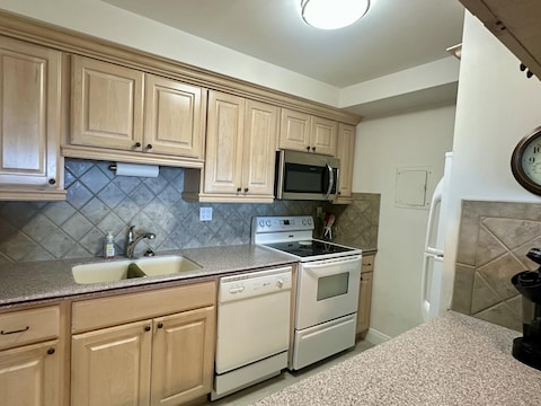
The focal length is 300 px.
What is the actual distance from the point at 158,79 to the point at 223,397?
219 cm

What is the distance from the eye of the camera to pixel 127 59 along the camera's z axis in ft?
5.55

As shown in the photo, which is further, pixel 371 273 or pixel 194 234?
pixel 371 273

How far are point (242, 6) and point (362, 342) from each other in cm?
305

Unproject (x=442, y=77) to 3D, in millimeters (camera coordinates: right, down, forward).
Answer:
(1193, -888, 2274)

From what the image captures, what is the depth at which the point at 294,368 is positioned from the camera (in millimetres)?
2377

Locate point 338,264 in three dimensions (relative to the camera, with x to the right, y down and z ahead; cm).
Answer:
(55, 51, 259)

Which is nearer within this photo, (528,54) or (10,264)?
(528,54)

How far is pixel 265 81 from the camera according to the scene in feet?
7.69

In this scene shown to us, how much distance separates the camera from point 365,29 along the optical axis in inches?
72.7

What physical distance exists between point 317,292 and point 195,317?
105cm

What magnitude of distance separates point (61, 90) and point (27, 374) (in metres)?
1.43

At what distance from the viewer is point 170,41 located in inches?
71.7

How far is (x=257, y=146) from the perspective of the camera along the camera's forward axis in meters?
2.42

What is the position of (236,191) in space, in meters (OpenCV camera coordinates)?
(-0.28, -0.09, 2.32)

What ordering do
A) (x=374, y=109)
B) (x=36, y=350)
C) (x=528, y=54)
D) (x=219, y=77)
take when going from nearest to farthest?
(x=528, y=54) < (x=36, y=350) < (x=219, y=77) < (x=374, y=109)

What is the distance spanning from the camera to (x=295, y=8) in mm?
1633

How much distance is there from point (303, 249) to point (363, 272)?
0.70 metres

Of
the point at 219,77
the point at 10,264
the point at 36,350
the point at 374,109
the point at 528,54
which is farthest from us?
the point at 374,109

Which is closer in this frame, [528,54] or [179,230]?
[528,54]

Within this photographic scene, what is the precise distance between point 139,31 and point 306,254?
6.47 feet

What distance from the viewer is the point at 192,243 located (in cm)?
242

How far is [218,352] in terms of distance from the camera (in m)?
1.93
